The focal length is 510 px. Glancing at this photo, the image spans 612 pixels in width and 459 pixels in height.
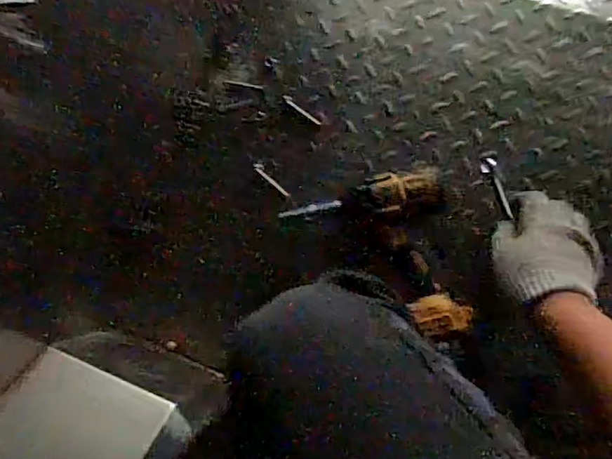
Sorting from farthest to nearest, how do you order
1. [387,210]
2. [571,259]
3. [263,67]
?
1. [263,67]
2. [387,210]
3. [571,259]

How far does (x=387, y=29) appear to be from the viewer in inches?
26.04

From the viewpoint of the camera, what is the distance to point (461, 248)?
1.962 feet

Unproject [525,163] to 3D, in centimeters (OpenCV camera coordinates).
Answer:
(26.7, -8.1, 62.3)

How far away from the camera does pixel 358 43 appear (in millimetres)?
666

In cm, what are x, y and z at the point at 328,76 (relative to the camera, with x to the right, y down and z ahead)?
(3.0, -19.9, 66.6)

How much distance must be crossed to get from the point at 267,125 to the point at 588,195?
404mm

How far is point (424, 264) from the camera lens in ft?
1.937

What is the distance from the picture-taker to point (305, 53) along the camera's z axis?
26.34 inches

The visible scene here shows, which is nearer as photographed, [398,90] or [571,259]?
[571,259]

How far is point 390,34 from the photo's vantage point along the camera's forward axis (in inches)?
26.02

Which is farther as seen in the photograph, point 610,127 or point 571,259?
point 610,127

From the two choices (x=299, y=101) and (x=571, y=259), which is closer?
(x=571, y=259)

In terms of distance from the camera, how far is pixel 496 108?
63.3 cm

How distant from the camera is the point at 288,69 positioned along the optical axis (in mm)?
668

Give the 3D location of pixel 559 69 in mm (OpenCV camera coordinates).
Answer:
(309, -194, 622)

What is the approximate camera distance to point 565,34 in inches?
24.46

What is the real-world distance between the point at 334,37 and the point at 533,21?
246mm

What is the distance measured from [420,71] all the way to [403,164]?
0.126m

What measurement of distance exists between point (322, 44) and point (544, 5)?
275 millimetres

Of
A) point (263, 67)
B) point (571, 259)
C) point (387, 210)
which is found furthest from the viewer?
point (263, 67)

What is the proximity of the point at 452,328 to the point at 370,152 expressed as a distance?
23.7cm

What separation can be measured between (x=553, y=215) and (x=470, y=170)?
132 millimetres
